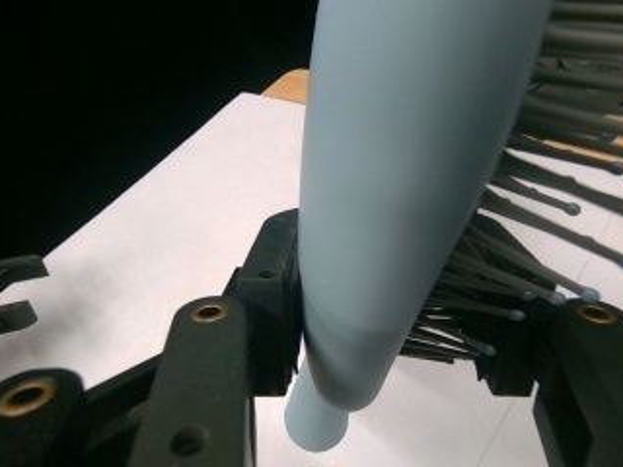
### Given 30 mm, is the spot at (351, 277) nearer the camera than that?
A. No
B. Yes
A

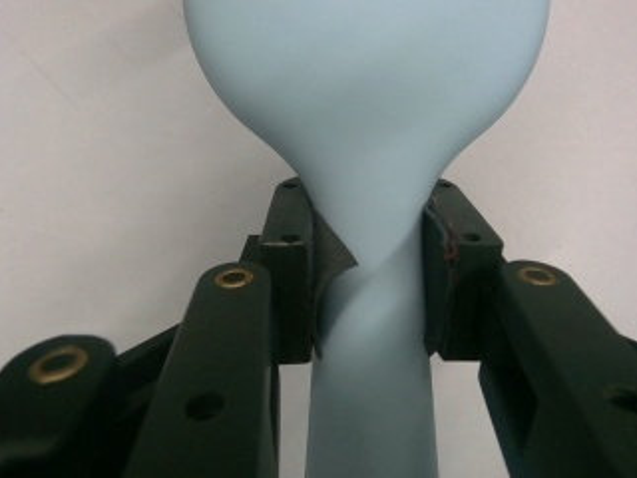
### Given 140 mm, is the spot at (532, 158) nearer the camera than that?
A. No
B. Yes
A

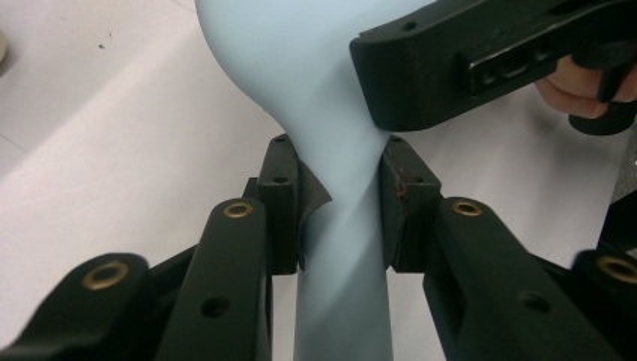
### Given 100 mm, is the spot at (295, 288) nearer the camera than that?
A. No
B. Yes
A

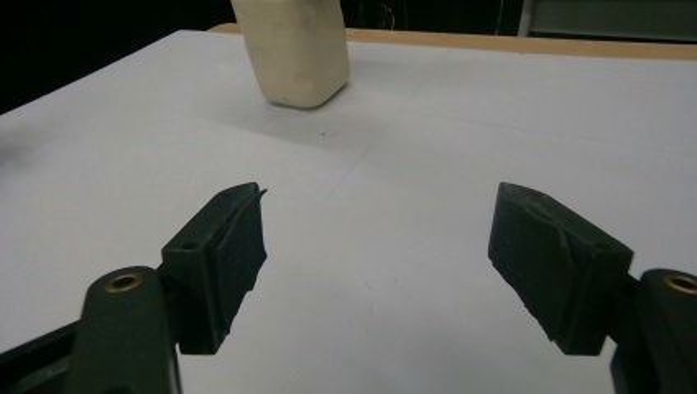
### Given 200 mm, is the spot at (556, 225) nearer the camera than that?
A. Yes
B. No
A

